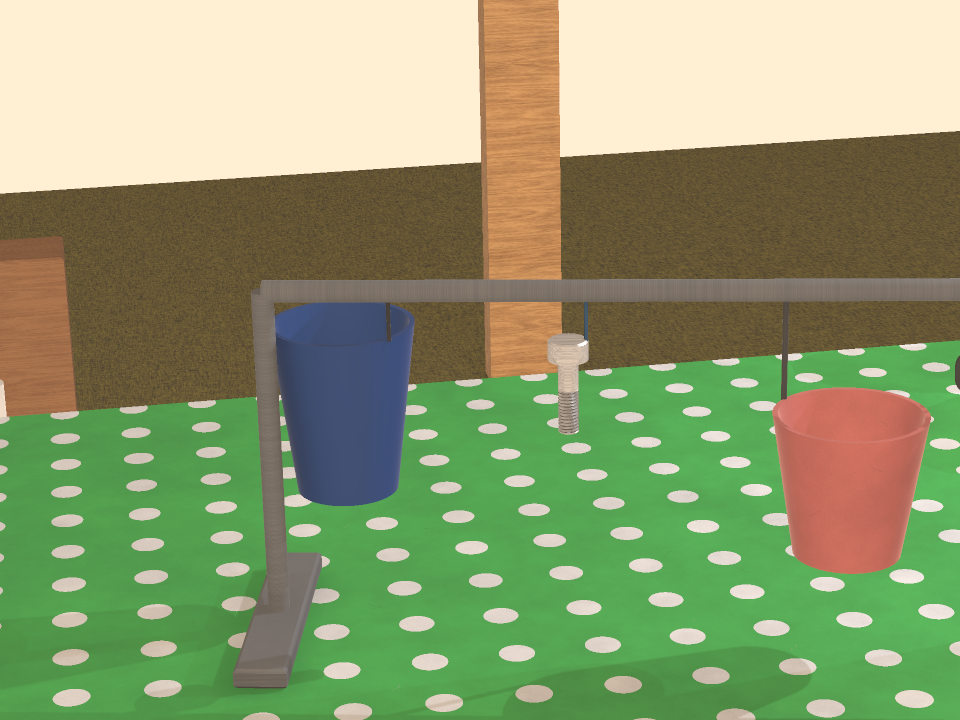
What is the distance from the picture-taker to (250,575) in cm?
142.6

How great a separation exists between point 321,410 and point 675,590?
25.0 cm

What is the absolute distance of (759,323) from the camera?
4733 millimetres

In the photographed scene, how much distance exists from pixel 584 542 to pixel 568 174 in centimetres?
445.0

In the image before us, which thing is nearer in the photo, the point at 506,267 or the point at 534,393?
the point at 534,393

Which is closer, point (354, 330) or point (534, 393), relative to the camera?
point (354, 330)

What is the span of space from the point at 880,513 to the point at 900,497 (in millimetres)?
14

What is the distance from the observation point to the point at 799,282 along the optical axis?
126.7cm

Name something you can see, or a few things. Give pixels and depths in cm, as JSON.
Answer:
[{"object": "cup", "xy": [344, 397], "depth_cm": 129.9}]

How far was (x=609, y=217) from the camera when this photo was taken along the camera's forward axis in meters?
5.492

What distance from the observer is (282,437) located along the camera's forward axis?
164.5cm

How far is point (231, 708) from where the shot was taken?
4.145ft

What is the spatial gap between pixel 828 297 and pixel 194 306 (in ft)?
12.258

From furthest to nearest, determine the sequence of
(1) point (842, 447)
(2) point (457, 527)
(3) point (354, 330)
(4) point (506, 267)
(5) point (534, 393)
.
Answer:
(4) point (506, 267) → (5) point (534, 393) → (2) point (457, 527) → (3) point (354, 330) → (1) point (842, 447)

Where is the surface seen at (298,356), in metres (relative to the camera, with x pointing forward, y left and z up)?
(1.295, 0.101, 0.002)

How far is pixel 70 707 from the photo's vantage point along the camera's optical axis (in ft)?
4.161

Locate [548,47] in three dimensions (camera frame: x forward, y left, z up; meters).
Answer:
(4.227, -0.125, 0.570)

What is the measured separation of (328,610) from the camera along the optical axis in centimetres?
137.7
